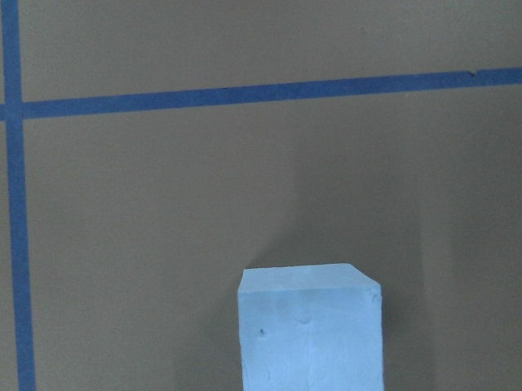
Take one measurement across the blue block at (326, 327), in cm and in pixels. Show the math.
Actual size ≈ 5.8 cm
Opposite edges: (240, 329), (381, 326)
Size in pixels = √((381 - 240)² + (329 - 326)²) = 141 px
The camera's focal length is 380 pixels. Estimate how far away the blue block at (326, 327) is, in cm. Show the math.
Depth = focal length · actual size / size in pixels = 380 · 5.8 / 141 = 15.6 cm
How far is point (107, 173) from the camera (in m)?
0.22
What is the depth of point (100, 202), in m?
0.22
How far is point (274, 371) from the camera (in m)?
0.16
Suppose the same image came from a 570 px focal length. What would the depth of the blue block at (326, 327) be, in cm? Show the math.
Depth = focal length · actual size / size in pixels = 570 · 5.8 / 141 = 23.4 cm
